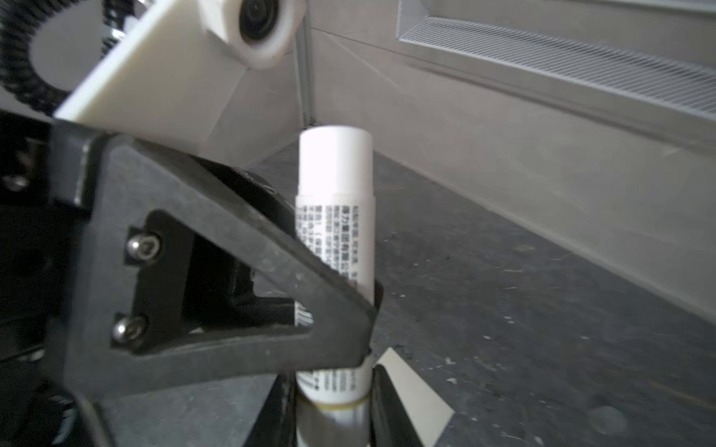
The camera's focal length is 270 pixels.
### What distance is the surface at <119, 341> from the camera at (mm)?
Around 66 millimetres

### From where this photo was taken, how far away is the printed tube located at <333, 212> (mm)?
Around 74 millimetres

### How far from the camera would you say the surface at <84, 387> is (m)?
Around 0.066 metres

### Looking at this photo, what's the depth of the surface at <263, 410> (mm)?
Around 63 millimetres

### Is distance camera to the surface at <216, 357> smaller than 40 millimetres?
No

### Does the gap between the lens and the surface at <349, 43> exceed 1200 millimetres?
No

